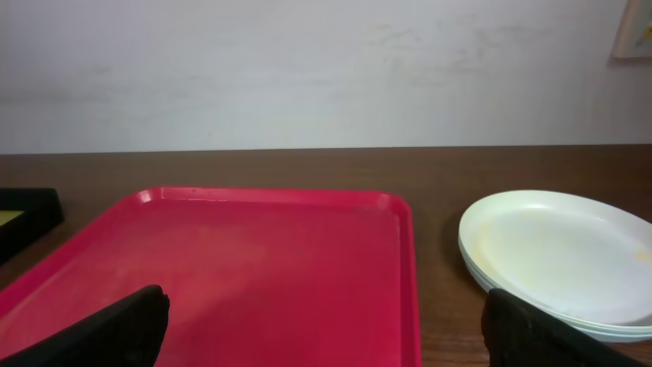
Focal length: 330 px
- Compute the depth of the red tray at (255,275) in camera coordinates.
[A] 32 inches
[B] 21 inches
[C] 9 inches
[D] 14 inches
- D
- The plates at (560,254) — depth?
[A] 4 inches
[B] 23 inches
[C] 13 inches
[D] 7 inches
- C
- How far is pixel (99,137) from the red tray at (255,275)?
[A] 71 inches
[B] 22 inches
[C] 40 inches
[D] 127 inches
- B
